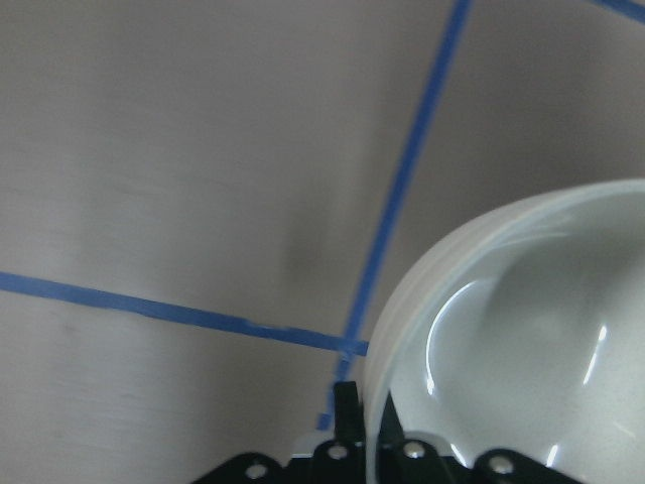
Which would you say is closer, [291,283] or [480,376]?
[480,376]

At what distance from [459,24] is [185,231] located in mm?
193

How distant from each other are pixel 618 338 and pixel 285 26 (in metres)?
0.22

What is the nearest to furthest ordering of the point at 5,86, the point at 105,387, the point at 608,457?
1. the point at 608,457
2. the point at 5,86
3. the point at 105,387

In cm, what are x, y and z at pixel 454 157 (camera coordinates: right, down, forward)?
(7.6, -5.1, 27.7)

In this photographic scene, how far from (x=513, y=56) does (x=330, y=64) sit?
10.9 cm

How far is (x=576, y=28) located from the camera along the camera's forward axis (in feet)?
0.90

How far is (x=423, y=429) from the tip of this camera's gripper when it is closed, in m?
0.05

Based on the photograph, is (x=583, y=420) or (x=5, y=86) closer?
(x=583, y=420)

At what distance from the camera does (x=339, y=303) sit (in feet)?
0.93

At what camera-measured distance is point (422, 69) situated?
0.27m

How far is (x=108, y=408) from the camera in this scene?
27.1 cm

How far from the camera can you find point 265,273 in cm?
27.2

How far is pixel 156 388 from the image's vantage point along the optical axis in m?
0.27

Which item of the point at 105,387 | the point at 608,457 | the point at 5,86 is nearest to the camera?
the point at 608,457

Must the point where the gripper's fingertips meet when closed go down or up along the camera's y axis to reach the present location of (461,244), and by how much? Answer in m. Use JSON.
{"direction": "up", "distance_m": 0.057}

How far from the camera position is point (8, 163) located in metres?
0.24

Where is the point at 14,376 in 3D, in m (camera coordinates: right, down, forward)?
(-0.173, 0.074, 0.260)

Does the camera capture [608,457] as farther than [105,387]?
No

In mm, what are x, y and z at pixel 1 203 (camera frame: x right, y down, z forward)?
(-169, -21, 243)

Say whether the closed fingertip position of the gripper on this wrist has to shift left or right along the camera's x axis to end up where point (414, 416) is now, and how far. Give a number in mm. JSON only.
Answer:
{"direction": "right", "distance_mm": 24}

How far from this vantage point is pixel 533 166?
0.939 feet

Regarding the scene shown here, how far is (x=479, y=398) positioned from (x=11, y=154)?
25.6 cm

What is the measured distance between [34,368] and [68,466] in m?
0.06

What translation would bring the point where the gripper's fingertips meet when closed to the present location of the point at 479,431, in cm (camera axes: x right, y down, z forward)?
(5.4, 2.3, 4.0)

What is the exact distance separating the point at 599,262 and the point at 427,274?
0.08 metres

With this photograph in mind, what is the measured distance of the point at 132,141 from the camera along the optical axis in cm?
24.8
